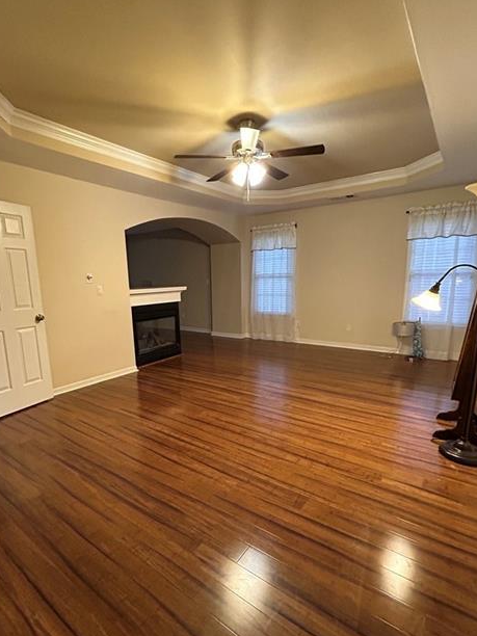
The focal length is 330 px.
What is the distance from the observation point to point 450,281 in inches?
197

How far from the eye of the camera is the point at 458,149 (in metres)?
3.42

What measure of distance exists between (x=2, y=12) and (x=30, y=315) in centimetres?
242

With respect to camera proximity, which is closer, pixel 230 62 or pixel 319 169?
pixel 230 62

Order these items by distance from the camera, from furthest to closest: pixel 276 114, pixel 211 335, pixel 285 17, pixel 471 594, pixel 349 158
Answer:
pixel 211 335
pixel 349 158
pixel 276 114
pixel 285 17
pixel 471 594

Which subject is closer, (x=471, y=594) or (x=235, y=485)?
(x=471, y=594)

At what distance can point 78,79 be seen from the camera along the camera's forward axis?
2.41 m

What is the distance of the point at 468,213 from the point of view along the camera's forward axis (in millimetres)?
4803

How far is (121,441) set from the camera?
2.65 meters

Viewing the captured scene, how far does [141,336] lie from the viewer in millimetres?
5088

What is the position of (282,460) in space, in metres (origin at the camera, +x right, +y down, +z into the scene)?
(0.32, 1.06, 2.37)

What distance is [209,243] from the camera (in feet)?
23.9

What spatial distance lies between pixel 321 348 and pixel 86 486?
4.74 meters

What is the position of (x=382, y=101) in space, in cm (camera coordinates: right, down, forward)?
(116, -175, 288)

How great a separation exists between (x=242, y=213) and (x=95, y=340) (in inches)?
154

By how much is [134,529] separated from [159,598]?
443 millimetres

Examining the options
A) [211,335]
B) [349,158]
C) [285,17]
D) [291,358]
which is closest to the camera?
[285,17]

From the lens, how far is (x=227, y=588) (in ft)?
4.51

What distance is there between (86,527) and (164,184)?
152 inches

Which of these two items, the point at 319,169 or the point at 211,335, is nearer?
the point at 319,169

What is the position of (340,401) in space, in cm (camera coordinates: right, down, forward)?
(107, 90, 350)

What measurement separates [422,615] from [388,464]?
1117 millimetres

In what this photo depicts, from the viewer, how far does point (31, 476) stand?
2.15 meters
